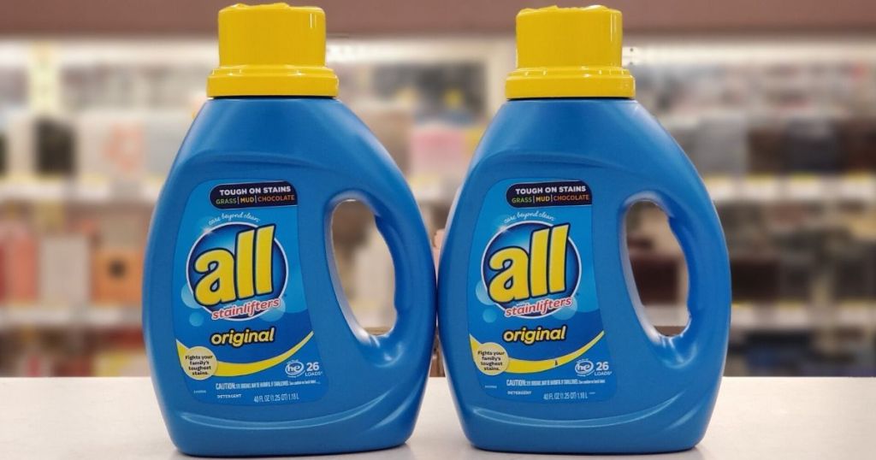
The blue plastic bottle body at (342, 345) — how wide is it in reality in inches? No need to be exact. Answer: Maybe 6 in.
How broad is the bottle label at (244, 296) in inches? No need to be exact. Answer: 3 in, roughly.
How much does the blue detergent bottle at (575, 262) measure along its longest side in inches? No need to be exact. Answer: Somewhere around 9 in.
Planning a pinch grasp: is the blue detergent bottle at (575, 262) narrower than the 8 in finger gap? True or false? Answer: true
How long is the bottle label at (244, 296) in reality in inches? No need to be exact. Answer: About 5 in, I think.
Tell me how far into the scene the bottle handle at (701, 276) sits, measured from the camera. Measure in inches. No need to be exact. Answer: Depth: 35 in.
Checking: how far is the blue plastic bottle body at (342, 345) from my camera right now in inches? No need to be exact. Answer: 35 in or so.
